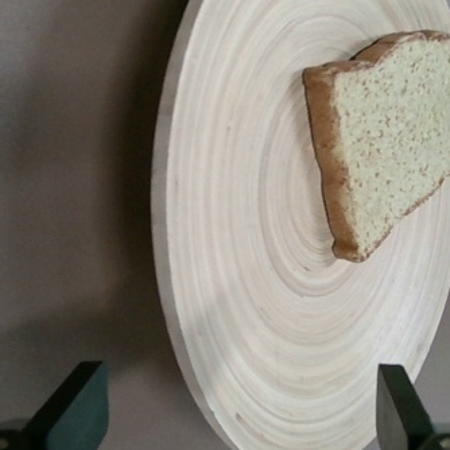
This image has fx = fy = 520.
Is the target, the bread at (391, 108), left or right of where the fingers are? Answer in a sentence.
That's right.
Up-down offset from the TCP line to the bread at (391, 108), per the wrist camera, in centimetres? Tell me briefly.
Should be 10.5 cm up.
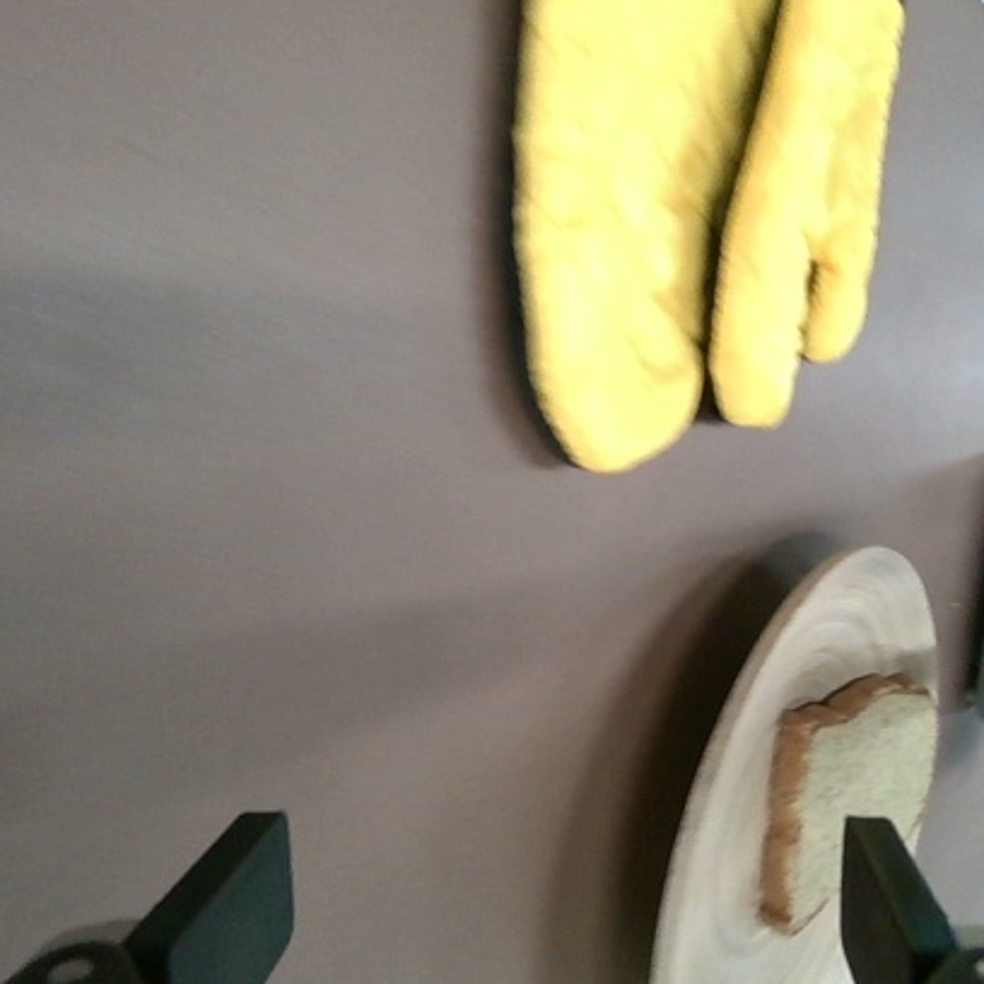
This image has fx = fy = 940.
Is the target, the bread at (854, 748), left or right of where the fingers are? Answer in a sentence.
That's right.
